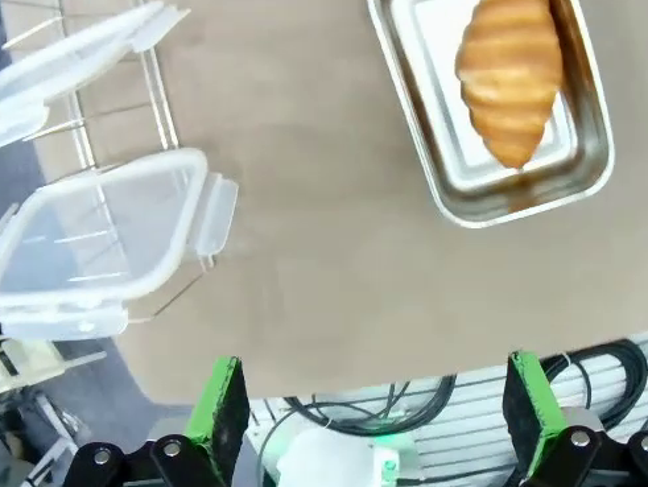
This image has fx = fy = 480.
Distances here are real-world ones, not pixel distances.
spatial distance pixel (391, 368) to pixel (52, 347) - 1678 mm
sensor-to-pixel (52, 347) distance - 1638 mm
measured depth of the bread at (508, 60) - 275 mm
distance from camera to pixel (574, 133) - 310 mm
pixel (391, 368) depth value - 431 mm
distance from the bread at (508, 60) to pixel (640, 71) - 124 mm
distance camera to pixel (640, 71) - 291 mm
